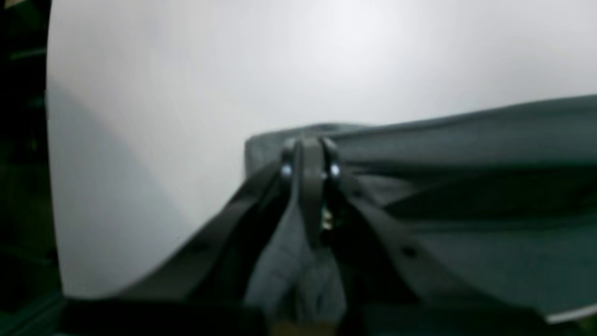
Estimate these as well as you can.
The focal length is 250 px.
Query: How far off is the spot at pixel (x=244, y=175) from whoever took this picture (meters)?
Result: 0.198 m.
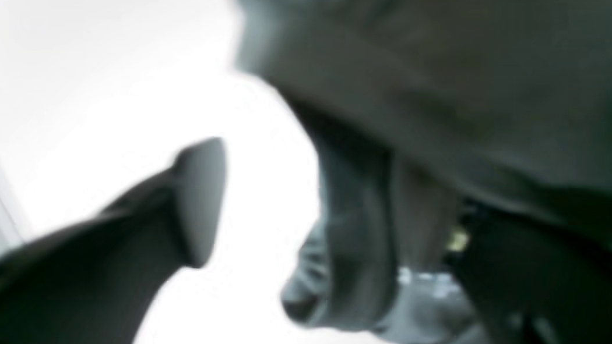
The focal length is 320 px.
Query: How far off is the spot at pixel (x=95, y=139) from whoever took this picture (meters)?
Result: 0.207 m.
